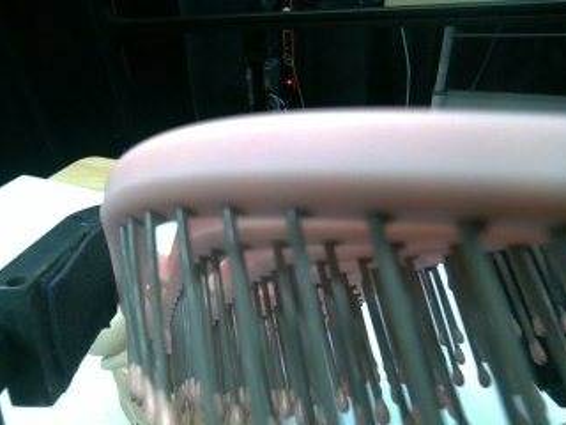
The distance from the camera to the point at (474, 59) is 4.6 feet.
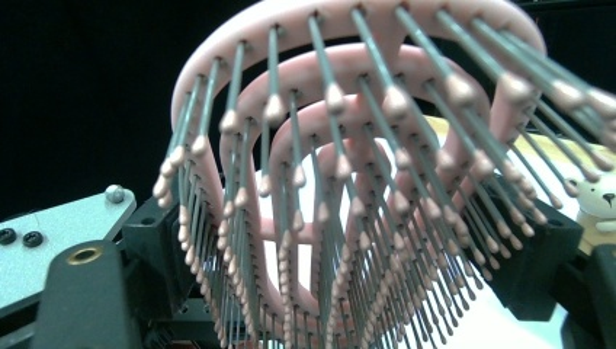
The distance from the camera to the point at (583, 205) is 0.6 feet.
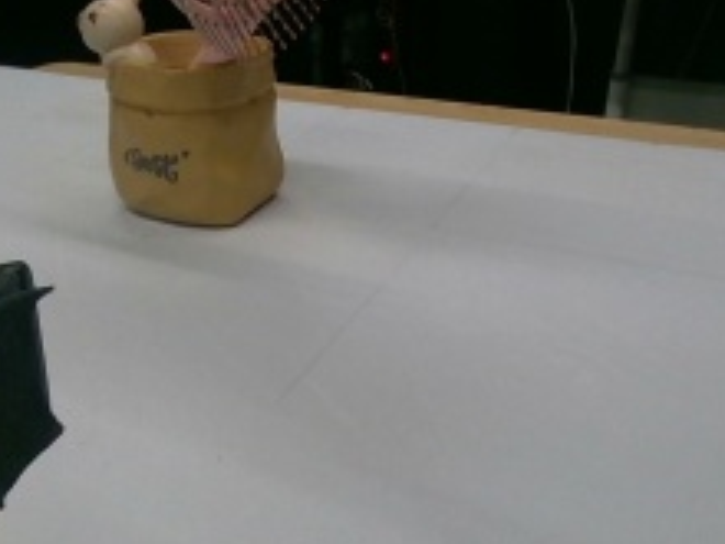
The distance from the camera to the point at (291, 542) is 0.6 feet.
